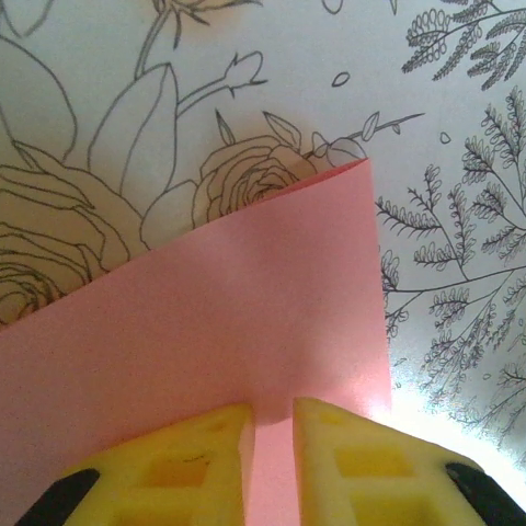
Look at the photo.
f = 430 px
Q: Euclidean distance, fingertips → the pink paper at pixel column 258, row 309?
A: I'd put it at 2.9 cm.
